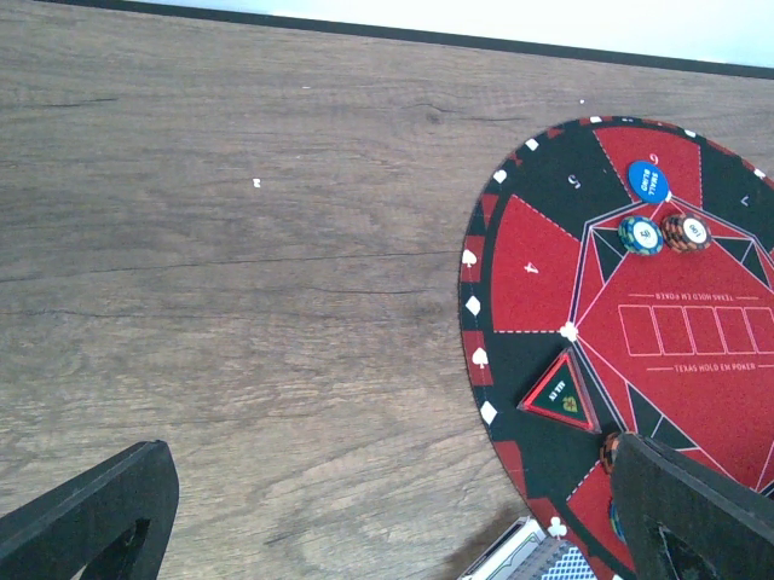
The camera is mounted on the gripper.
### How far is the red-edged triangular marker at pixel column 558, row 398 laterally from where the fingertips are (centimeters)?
12.9 cm right

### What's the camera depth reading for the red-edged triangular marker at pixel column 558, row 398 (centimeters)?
~37.0 cm

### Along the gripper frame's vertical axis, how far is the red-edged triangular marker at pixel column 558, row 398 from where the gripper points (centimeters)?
15.8 cm down

